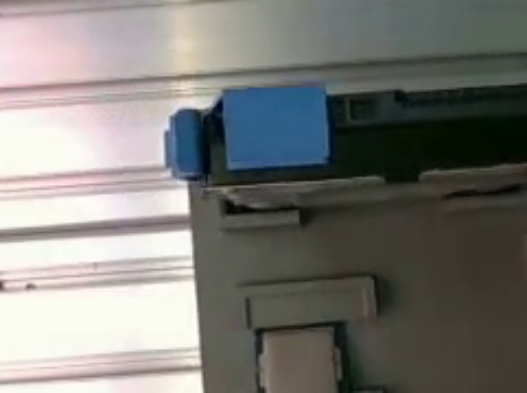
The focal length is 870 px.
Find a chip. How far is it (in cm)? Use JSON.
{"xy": [298, 365], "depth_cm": 35.8}
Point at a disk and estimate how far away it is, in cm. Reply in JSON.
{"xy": [396, 116], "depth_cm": 22.4}
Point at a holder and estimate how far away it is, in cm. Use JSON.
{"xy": [482, 326], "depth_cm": 37.0}
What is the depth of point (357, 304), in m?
0.36
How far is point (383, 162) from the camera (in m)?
0.22
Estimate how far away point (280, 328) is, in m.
0.36
